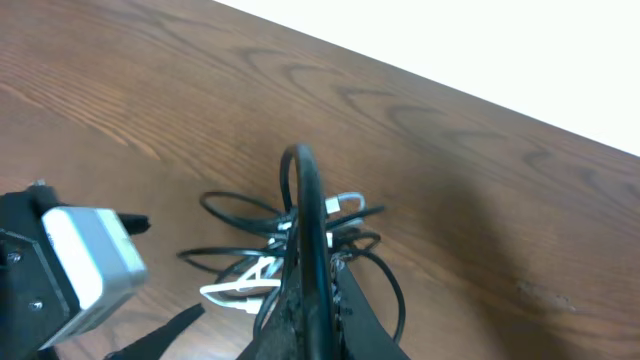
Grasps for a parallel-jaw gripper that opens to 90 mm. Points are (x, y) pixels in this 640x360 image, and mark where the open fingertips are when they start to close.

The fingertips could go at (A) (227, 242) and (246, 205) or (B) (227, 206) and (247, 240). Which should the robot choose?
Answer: A

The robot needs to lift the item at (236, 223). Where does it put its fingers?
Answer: [[230, 235], [240, 211]]

